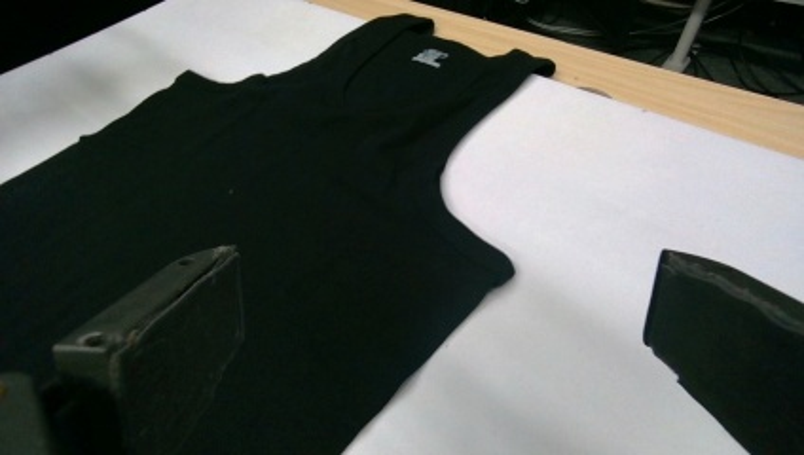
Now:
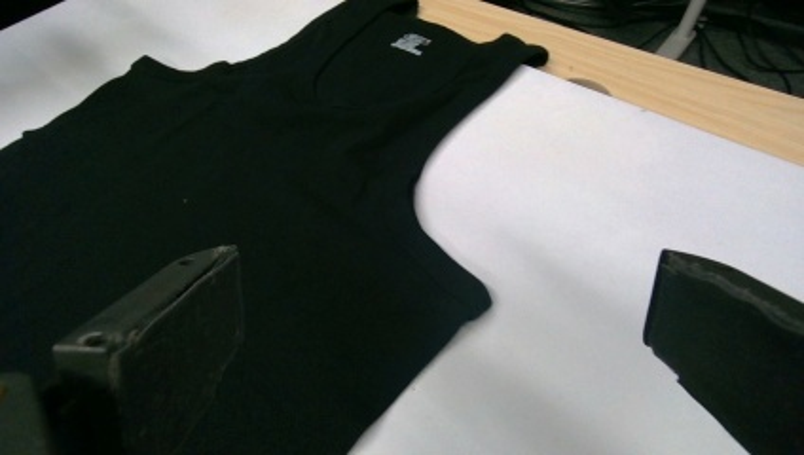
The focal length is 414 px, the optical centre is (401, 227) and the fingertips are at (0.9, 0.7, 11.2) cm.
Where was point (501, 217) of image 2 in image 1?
[520, 201]
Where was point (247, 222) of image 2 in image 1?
[289, 209]
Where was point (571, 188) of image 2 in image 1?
[582, 177]
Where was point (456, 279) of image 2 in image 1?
[481, 252]
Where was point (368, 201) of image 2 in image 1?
[399, 189]
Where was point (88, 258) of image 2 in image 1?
[143, 242]
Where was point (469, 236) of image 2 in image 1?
[492, 217]
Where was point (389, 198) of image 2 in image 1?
[418, 186]
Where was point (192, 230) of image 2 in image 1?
[239, 216]
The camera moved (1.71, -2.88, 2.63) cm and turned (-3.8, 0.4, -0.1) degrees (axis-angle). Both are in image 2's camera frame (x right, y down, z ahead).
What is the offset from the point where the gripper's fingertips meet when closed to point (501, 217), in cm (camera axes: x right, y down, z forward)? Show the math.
Match in image 1: (520, 201)
Lens distortion: small
Corrected for the turn = (520, 201) rotated by (3.8, -0.4, 0.1) degrees = (518, 174)
Parallax in y = 174 - 217 = -43 px
Pixels from centre = 174 - 227 = -53 px
Depth = (focal length * move down - pixels from centre * move ahead) / parallax = (414 * (-2.88) - (-53) * 2.63) / (-43) = (-1192.32 - (-139.39)) / (-43) = -1052.93 / (-43) = 24.5 cm
Right of the camera = (x - centre x) * depth / focal length = (501 - 401) * 24.5 / 414 = 5.9 cm
Down from the camera = (y - centre y) * depth / focal length = (217 - 227) * 24.5 / 414 = -0.6 cm
From the fingertips = (right, down, depth) - fingertips = (5.9, -0.6, 24.5) - (0.9, 0.7, 11.2) = (5.0, -1.3, 13.3) cm
Between the fingers? no
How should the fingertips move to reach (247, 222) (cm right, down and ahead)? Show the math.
Match in image 1: (289, 209)
Lens distortion: small
Corrected for the turn = (289, 209) rotated by (3.8, -0.4, 0.1) degrees = (285, 181)
Parallax in y = 181 - 222 = -41 px
Pixels from centre = 181 - 227 = -46 px
Depth = (focal length * move down - pixels from centre * move ahead) / parallax = (414 * (-2.88) - (-46) * 2.63) / (-41) = (-1192.32 - (-120.98)) / (-41) = -1071.34 / (-41) = 26.1 cm
Right of the camera = (x - centre x) * depth / focal length = (247 - 401) * 26.1 / 414 = -9.7 cm
Down from the camera = (y - centre y) * depth / focal length = (222 - 227) * 26.1 / 414 = -0.3 cm
From the fingertips = (right, down, depth) - fingertips = (-9.7, -0.3, 26.1) - (0.9, 0.7, 11.2) = (-10.6, -1.0, 14.9) cm
Between the fingers? no
